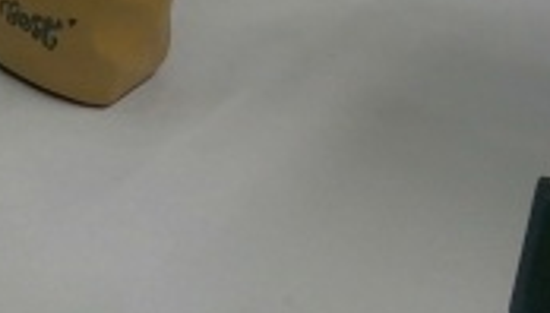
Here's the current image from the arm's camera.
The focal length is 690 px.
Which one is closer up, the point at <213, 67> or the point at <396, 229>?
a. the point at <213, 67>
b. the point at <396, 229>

b

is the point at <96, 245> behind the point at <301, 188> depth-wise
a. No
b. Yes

a

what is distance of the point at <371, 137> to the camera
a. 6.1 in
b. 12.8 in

b

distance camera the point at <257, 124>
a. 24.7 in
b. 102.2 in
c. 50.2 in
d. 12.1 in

d

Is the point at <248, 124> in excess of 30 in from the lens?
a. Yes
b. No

b

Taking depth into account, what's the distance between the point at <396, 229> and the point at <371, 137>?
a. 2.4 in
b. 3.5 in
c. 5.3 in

a

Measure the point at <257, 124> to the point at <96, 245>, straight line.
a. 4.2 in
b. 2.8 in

a

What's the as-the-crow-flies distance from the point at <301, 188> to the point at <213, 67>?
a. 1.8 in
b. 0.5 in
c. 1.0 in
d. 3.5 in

d

